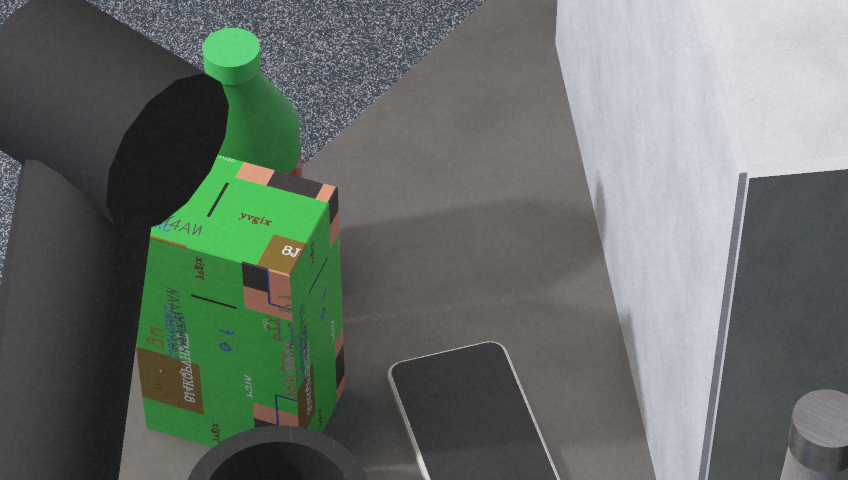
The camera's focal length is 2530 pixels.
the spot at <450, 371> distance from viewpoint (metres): 1.4
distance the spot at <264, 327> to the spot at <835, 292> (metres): 0.3
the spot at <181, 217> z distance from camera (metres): 1.3
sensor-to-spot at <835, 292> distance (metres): 1.2
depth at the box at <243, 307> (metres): 1.3
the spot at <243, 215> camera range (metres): 1.3
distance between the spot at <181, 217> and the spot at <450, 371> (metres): 0.2
